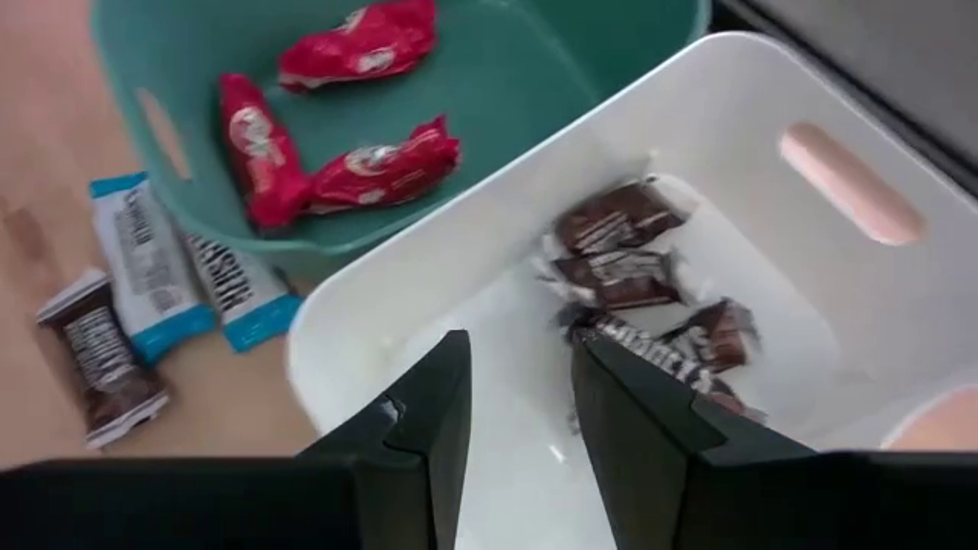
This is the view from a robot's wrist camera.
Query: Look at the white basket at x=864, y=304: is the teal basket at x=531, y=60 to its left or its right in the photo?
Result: Left
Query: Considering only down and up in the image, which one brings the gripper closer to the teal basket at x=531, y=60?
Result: Up
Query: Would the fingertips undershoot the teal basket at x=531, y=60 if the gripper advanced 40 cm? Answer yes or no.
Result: No
